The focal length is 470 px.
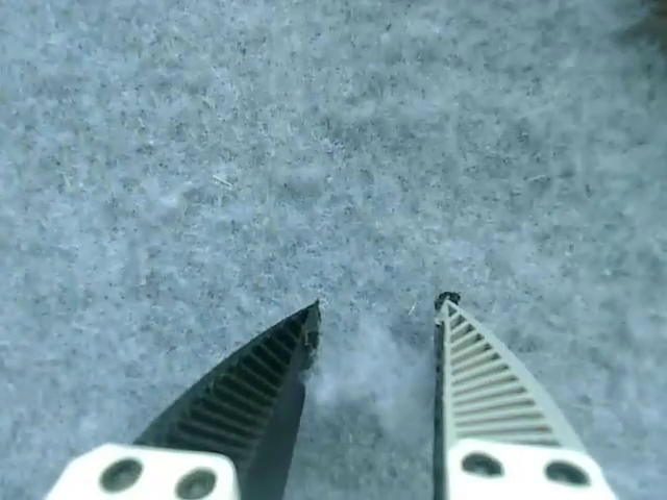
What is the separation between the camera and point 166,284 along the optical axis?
0.139 m

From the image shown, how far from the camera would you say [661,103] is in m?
0.124

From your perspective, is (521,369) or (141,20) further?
(141,20)

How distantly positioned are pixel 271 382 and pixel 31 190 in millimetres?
102

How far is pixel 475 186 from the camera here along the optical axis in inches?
5.09

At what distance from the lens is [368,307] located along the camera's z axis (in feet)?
0.432

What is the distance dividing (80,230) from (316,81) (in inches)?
3.30

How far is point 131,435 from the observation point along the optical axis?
0.139m

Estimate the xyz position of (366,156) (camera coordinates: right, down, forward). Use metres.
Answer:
(0.010, -0.027, 0.133)

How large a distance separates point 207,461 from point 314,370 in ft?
0.197

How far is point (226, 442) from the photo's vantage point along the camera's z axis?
87 millimetres

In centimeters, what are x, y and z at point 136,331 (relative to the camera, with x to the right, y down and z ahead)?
(-5.8, 2.4, 14.0)

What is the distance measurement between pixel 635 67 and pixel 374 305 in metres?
0.094

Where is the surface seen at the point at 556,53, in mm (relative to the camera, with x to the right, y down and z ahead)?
(60, -53, 128)

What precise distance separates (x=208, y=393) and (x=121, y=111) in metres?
0.094

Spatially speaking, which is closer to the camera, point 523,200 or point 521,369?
point 521,369

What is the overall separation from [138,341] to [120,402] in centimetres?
1.9

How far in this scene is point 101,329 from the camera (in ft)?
0.464

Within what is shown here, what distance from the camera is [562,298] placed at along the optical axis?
125 mm

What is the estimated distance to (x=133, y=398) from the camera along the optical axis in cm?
13.9

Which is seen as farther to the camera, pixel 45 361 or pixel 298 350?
pixel 45 361
